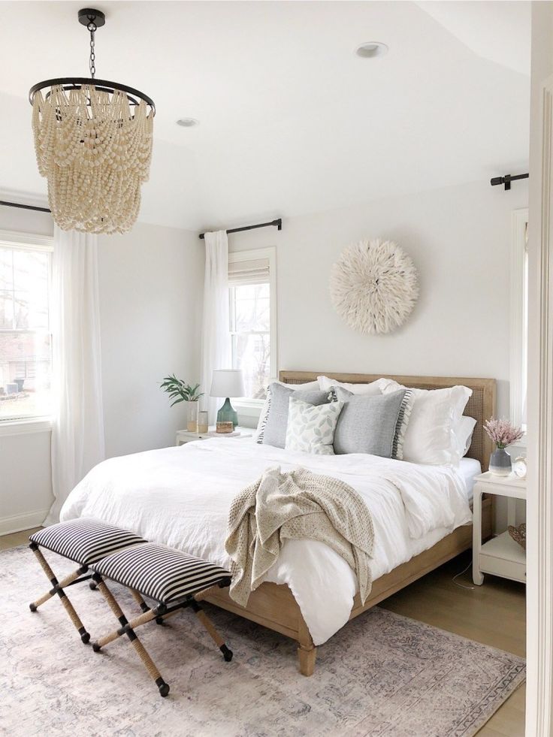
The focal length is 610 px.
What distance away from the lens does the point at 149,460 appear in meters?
3.71

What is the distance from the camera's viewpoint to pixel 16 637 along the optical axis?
295 centimetres

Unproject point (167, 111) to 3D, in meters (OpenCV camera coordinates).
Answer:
(-0.71, -1.69, 3.99)

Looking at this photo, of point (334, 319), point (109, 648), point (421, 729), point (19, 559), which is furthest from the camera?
point (334, 319)

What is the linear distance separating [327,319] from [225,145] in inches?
61.0

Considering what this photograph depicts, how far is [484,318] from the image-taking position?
3.99 meters

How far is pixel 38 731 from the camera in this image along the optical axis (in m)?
2.23

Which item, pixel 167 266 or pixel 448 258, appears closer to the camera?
pixel 448 258

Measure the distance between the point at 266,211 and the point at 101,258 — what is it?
1439 millimetres

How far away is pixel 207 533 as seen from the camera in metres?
2.87

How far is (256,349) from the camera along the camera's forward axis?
220 inches

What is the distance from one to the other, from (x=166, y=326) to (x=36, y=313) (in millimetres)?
1194

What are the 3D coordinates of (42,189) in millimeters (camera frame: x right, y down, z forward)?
(-1760, -1345, 4578)

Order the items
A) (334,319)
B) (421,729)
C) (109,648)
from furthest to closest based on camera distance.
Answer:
(334,319) → (109,648) → (421,729)

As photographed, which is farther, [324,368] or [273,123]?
[324,368]

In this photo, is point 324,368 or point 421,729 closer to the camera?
point 421,729

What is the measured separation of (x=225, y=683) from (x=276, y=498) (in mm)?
780

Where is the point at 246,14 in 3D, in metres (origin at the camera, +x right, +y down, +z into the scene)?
(-0.14, -1.62, 2.78)

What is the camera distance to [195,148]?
477 cm

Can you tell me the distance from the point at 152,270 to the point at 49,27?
8.70 feet

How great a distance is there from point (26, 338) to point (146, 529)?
7.43 ft

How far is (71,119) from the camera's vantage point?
2438mm

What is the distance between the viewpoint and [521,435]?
356cm
